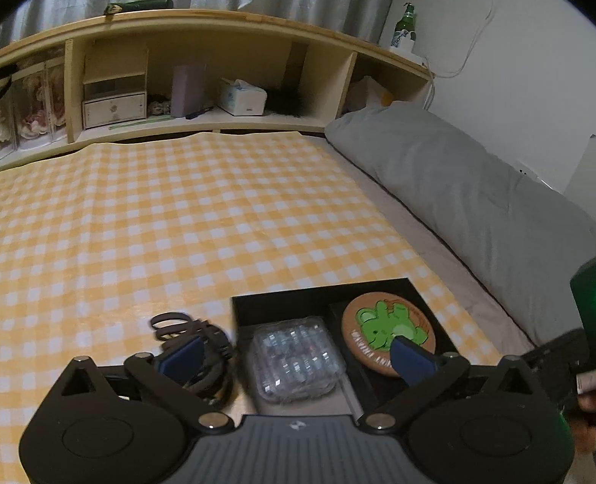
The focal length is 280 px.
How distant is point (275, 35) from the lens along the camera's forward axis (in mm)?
741

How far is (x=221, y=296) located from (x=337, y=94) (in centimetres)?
68.6

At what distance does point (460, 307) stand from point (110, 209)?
0.575 m

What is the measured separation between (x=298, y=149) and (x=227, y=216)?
31.2cm

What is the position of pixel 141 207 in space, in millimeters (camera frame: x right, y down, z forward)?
(-247, -60, 398)

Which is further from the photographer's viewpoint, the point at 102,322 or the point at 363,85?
the point at 363,85

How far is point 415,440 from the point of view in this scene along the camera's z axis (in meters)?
0.047

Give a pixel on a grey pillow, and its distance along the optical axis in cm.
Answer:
(468, 193), 49.0 cm

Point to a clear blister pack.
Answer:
(295, 359)

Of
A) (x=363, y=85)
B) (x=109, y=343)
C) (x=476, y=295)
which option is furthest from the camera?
(x=363, y=85)

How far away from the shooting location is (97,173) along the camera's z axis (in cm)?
41.9

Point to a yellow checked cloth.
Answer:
(183, 223)

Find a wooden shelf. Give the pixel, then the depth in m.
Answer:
(221, 71), 0.751 m

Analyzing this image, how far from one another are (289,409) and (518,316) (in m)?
0.421

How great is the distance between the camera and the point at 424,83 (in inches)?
32.68

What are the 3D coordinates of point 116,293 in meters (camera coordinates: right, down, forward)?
(-0.216, 0.056, 0.282)

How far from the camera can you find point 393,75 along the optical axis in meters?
0.930

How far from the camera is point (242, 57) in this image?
2.462 ft

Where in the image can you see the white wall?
(525, 71)

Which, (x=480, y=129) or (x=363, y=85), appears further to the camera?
(x=363, y=85)

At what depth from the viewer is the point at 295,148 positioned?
2.148 feet

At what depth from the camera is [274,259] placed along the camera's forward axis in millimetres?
378
